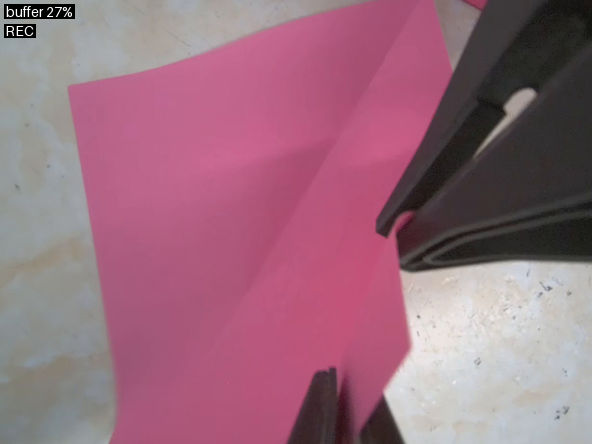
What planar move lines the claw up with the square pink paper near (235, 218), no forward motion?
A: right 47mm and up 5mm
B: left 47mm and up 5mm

B

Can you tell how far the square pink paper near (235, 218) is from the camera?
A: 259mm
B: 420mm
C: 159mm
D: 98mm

C

